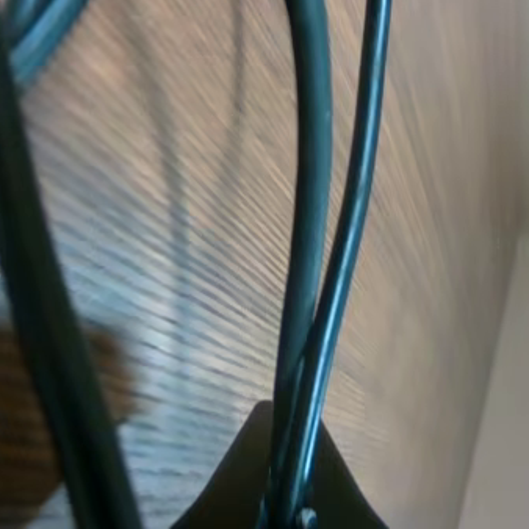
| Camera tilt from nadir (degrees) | 59 |
